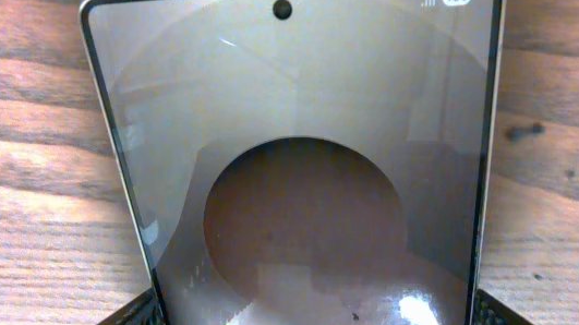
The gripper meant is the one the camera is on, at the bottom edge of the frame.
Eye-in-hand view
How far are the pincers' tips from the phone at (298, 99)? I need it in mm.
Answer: 55
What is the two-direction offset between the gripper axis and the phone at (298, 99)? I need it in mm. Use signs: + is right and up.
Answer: -5, 55
